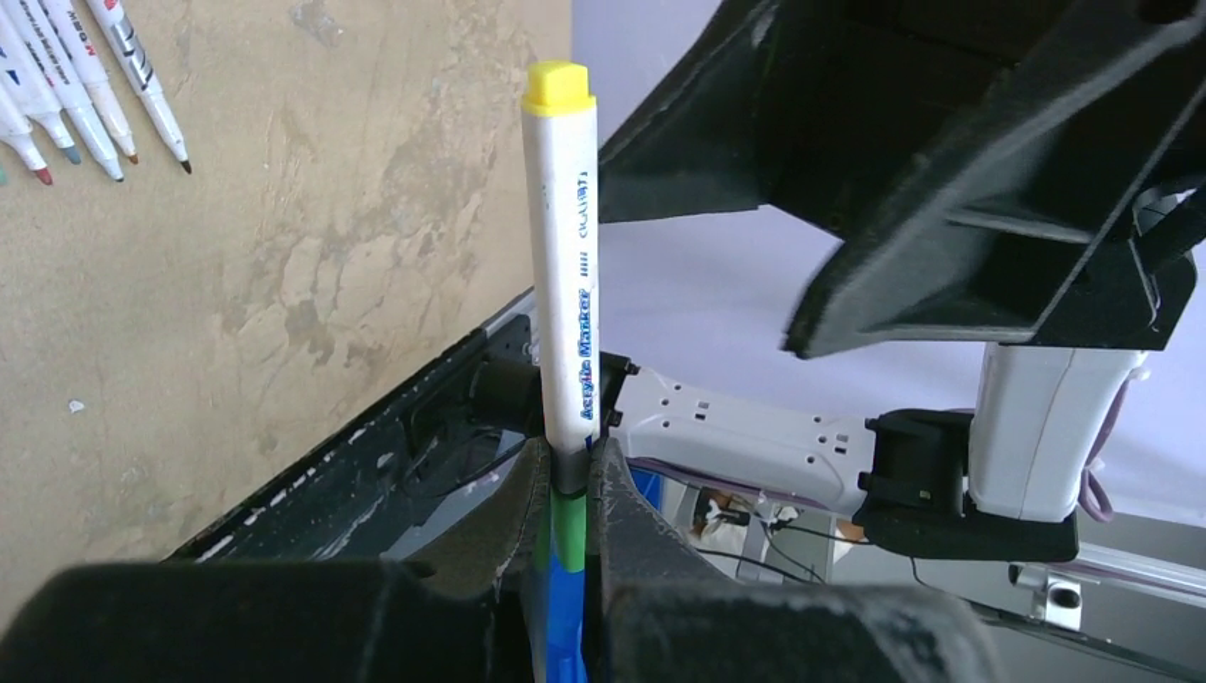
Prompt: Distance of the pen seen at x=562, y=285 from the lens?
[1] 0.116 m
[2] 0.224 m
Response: [1] 0.116 m

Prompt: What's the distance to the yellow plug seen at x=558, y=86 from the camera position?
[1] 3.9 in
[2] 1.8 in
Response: [1] 3.9 in

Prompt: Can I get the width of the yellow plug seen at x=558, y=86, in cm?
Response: 1.0 cm.

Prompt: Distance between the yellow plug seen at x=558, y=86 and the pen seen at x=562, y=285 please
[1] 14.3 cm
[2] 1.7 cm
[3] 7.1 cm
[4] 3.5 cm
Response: [4] 3.5 cm

